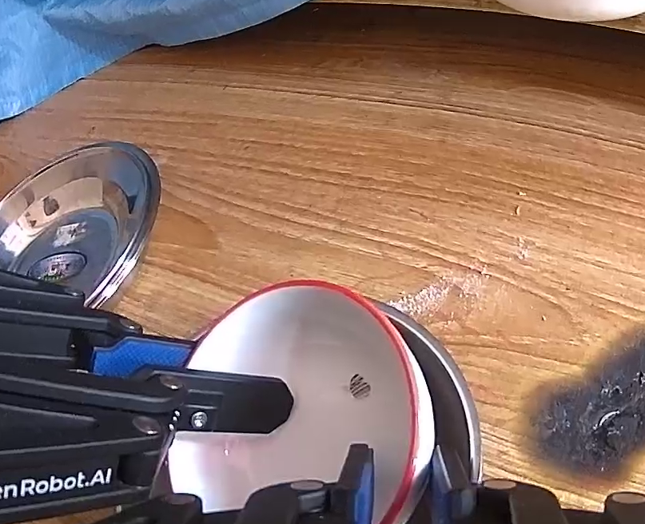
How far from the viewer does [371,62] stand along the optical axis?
15.91 inches

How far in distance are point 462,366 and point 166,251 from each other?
18.8cm

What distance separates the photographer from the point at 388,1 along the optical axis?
1.117 feet

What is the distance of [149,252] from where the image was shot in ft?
1.134

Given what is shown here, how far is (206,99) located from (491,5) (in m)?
0.227

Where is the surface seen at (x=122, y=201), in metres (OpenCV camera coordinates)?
(-0.124, -0.038, 0.352)

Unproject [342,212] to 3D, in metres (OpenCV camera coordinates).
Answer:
(0.011, -0.027, 0.318)

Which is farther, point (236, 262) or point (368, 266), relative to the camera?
point (236, 262)

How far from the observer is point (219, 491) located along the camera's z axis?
168 millimetres

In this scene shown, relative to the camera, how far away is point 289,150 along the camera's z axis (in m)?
0.365

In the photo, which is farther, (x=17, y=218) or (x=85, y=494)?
(x=17, y=218)

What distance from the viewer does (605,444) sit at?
200mm

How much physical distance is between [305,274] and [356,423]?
0.147 m

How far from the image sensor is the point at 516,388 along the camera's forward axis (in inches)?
8.91

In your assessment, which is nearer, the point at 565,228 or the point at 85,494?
the point at 85,494

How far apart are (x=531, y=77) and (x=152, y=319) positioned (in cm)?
27.0

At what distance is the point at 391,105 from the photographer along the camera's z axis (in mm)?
366

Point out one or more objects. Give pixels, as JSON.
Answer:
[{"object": "shallow steel dish", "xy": [454, 393]}]
